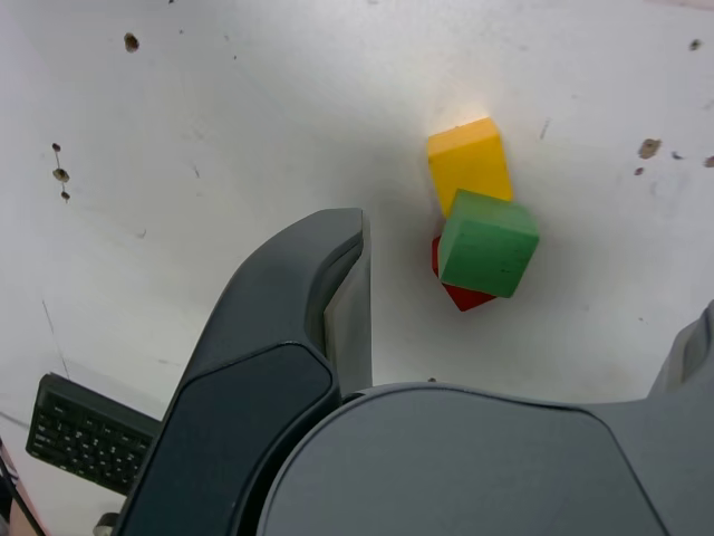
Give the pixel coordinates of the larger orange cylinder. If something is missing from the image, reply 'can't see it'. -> can't see it
Find the real distance, not the image one, between the spot at pixel 543,319 and the spot at pixel 22,36. -> 16 inches
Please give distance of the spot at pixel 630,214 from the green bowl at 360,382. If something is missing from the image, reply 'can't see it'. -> can't see it
Locate the keyboard with one point. If something is missing from the image, reply 'can't see it'. -> 83,433
